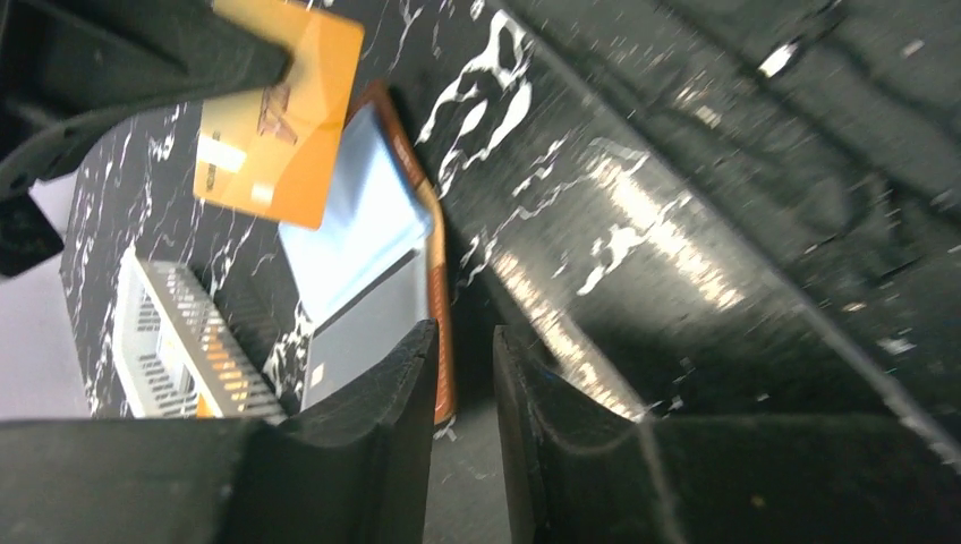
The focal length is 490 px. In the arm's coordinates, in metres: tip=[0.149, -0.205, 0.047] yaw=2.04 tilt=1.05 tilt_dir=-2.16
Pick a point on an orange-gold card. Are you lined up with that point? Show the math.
Orange-gold card: pixel (271, 127)
Going straight down, the gripper lands at: (531, 324)
Error right in the image ≈ -0.090 m
Error up in the image ≈ 0.076 m
Image right, in the arm's axes = (cos(yaw), sin(yaw)) = (cos(2.04), sin(2.04)) = (-0.452, 0.892)
Image up, in the arm's axes = (-sin(yaw), cos(yaw)) = (-0.892, -0.452)
Move = error right × image right + error up × image up = -0.090 × (-0.452, 0.892) + 0.076 × (-0.892, -0.452) = (-0.027, -0.115) m
Target = tip + move = (0.149, -0.205) + (-0.027, -0.115) = (0.122, -0.320) m
Distance to move = √((-0.027)² + (-0.115)²) = 0.118 m
Lined up (within 0.02 m)? 0.118 ≥ 0.02, so no
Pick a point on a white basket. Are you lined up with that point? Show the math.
White basket: pixel (161, 354)
Going straight down, the gripper lands at: (531, 324)
Error right in the image ≈ -0.353 m
Error up in the image ≈ -0.052 m
Image right, in the arm's axes = (cos(yaw), sin(yaw)) = (cos(2.04), sin(2.04)) = (-0.452, 0.892)
Image up, in the arm's axes = (-sin(yaw), cos(yaw)) = (-0.892, -0.452)
Move = error right × image right + error up × image up = -0.353 × (-0.452, 0.892) + (-0.052) × (-0.892, -0.452) = (0.206, -0.291) m
Target = tip + move = (0.149, -0.205) + (0.206, -0.291) = (0.355, -0.496) m
Distance to move = √(0.206² + (-0.291)²) = 0.357 m
Lined up (within 0.02 m)? 0.357 ≥ 0.02, so no
